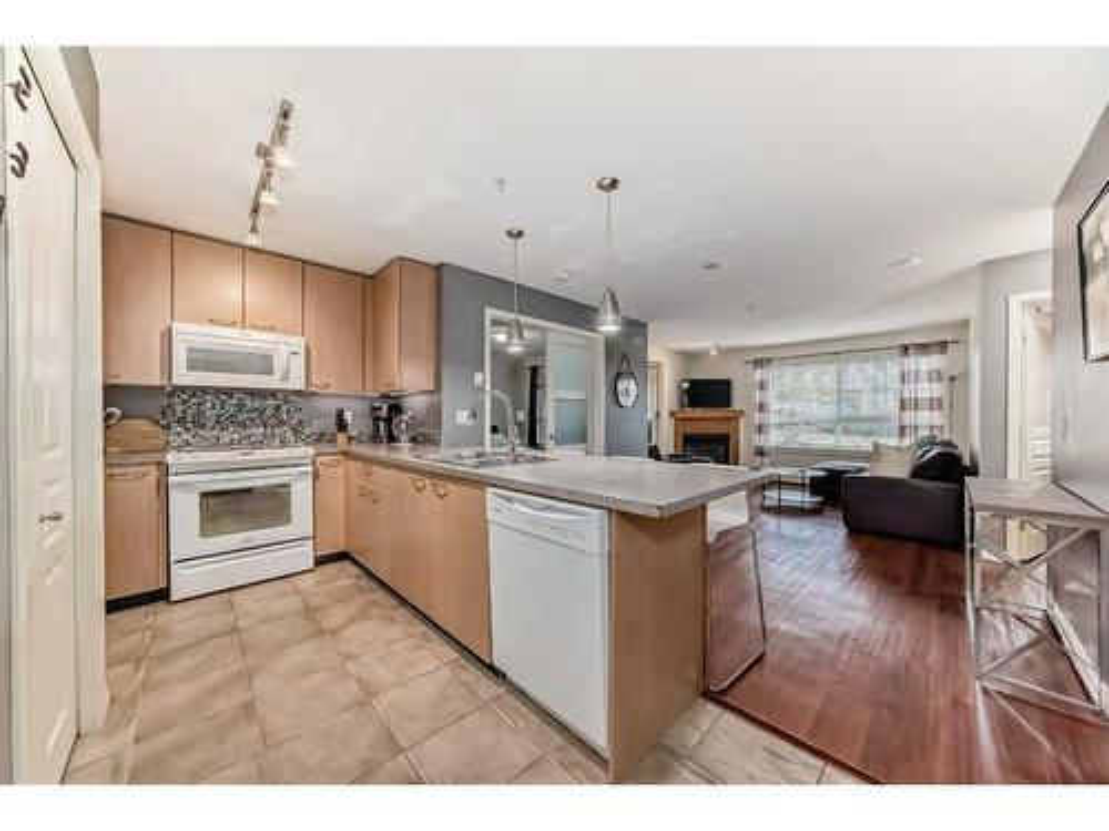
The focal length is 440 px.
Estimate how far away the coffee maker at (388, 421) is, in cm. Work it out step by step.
Opposite edges: (386, 400), (386, 443)
True size ≈ 38.2 cm
Size in pixels = 443 - 400 = 43 px
Distance = focal length · true size / size in pixels = 440 · 38.2 / 43 = 390.9 cm
